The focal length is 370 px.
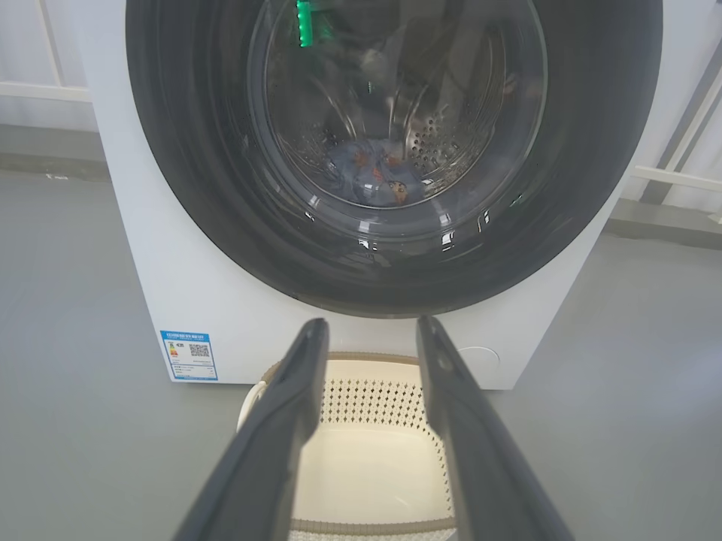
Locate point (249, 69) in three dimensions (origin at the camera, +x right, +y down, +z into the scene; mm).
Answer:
(-104, -188, 343)

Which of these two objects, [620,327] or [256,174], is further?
[620,327]

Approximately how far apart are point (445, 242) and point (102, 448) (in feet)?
1.75

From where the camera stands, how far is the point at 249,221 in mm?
396

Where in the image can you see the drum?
(443, 143)

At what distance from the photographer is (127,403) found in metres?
0.57

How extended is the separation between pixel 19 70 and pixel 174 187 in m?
1.03

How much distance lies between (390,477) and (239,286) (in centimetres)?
33.9

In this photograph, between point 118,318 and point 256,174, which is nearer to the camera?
point 256,174

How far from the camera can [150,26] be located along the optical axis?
11.51 inches

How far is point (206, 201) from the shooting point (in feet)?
1.24

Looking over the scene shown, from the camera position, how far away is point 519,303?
1.688 feet

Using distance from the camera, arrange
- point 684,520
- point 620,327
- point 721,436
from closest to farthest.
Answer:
point 684,520
point 721,436
point 620,327

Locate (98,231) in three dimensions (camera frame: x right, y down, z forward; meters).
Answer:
(-0.640, -0.096, 0.917)

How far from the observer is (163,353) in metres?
0.54

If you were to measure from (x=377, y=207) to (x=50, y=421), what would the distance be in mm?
552

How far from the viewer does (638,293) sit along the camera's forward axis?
0.99 meters

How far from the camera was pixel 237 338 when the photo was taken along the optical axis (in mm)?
530
